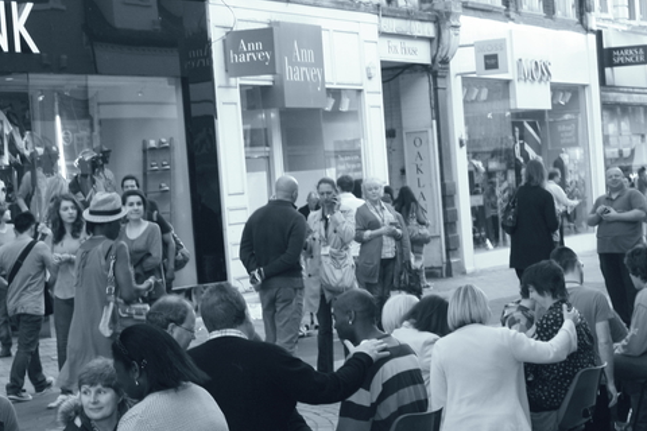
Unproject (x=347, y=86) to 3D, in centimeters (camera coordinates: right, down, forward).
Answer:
(36, -194, 2478)

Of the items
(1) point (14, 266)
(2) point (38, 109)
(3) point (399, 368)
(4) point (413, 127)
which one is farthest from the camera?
(4) point (413, 127)

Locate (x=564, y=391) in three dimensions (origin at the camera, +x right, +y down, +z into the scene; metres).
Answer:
(1.37, 1.00, 9.27)

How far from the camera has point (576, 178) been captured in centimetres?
3394

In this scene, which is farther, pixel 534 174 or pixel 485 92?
pixel 485 92

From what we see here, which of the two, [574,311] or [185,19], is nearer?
[574,311]

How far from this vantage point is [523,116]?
3201 centimetres

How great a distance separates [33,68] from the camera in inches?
745

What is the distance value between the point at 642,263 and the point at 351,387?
4.00 metres

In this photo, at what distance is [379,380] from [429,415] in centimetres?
73

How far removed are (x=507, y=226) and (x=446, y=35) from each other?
12.0 meters

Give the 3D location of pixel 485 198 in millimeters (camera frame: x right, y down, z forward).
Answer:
(2959, -308, 29788)

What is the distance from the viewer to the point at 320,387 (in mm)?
7355

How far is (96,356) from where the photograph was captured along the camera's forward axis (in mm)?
12194

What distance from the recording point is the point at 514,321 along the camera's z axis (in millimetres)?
9349

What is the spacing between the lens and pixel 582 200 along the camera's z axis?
1354 inches

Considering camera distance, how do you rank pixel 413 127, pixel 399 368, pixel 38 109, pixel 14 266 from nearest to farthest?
pixel 399 368
pixel 14 266
pixel 38 109
pixel 413 127

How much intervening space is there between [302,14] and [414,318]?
14.8m

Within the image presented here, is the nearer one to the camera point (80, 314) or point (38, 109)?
point (80, 314)

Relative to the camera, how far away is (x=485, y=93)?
98.8ft

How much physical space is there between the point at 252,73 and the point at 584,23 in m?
14.9

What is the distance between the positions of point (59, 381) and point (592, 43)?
24373 mm

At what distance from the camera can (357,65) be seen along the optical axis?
2511 centimetres
